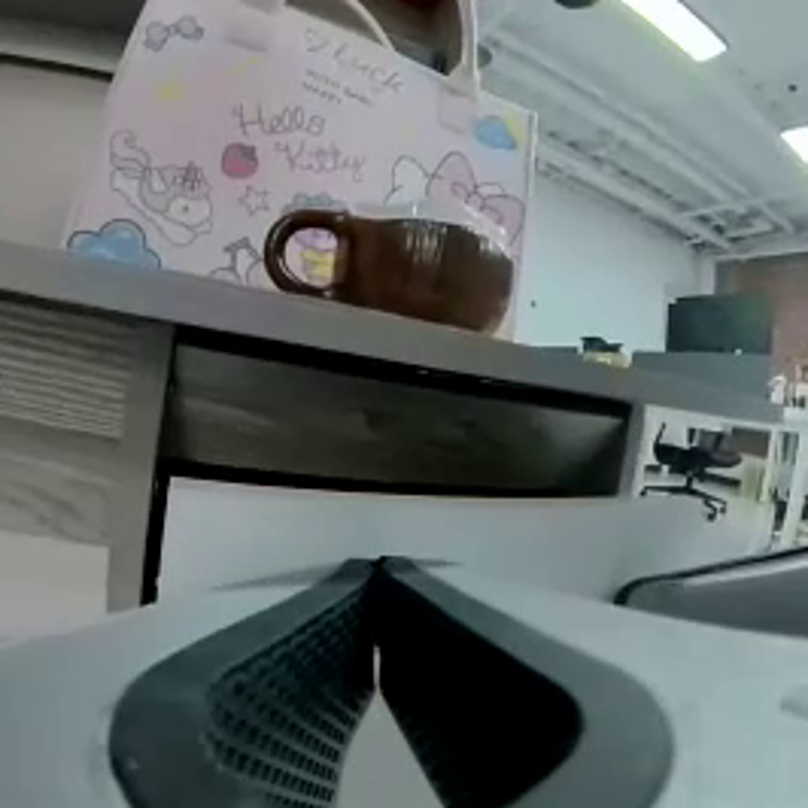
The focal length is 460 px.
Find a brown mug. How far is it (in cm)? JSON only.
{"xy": [402, 268], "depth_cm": 21.3}
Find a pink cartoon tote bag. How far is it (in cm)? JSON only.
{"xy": [305, 144], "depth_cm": 31.8}
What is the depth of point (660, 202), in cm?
472.5
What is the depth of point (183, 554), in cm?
10.3
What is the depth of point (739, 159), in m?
3.580
